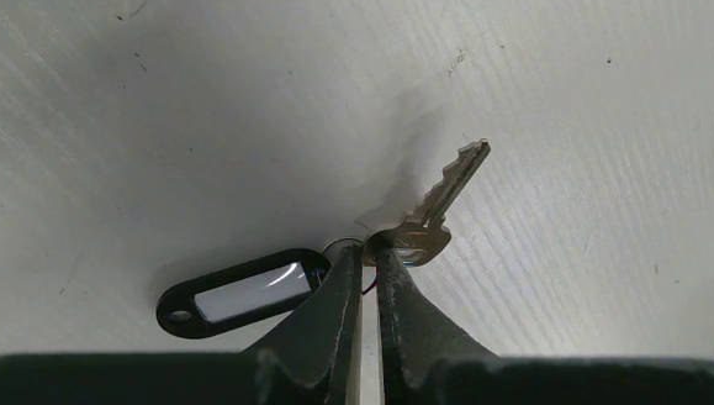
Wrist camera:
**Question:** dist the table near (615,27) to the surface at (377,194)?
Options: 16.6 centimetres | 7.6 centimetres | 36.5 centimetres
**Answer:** 7.6 centimetres

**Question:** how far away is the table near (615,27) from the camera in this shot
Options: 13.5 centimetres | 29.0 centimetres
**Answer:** 13.5 centimetres

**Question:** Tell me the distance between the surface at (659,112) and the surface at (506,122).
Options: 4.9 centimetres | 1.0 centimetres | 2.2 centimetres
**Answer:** 4.9 centimetres

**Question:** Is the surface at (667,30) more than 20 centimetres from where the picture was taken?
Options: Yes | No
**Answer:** No

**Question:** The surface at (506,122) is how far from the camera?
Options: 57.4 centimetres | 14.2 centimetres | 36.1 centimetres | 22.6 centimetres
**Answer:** 14.2 centimetres

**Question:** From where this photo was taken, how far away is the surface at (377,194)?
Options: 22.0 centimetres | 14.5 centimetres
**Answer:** 14.5 centimetres

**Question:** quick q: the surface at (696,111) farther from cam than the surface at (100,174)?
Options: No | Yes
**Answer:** Yes

